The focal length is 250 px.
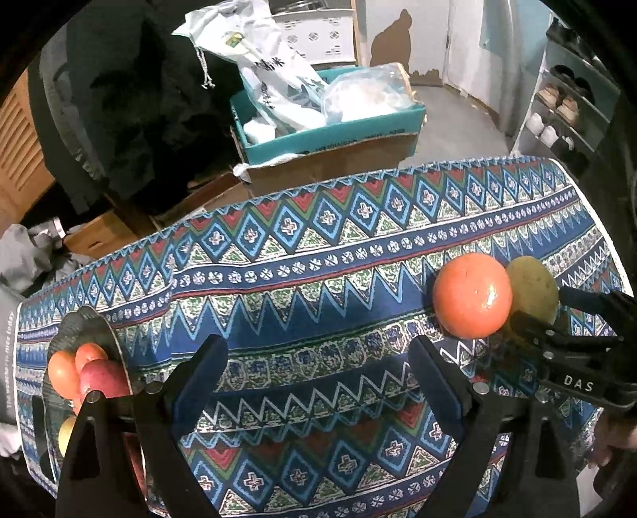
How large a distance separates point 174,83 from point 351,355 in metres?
0.557

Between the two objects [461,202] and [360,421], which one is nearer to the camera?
[360,421]

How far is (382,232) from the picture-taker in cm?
22.2

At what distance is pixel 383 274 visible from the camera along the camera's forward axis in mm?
207

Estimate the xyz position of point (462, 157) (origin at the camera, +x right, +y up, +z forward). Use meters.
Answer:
(0.625, 0.475, 0.834)

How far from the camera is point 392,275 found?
0.676 feet

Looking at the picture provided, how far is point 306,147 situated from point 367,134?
113 mm

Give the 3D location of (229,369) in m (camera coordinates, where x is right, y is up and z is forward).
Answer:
(-0.065, -0.074, 0.162)

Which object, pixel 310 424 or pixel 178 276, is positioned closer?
pixel 310 424

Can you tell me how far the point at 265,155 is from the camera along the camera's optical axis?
0.353m

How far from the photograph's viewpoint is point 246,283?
20.0 centimetres

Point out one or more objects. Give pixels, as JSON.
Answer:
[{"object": "dark bowl", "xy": [90, 323]}]

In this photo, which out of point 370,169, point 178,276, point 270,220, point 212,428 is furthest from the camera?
point 370,169

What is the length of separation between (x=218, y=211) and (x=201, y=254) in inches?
2.17

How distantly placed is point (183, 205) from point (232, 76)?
0.379 m

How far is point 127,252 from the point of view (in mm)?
230

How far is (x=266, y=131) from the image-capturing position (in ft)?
1.332

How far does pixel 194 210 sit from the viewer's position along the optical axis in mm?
555
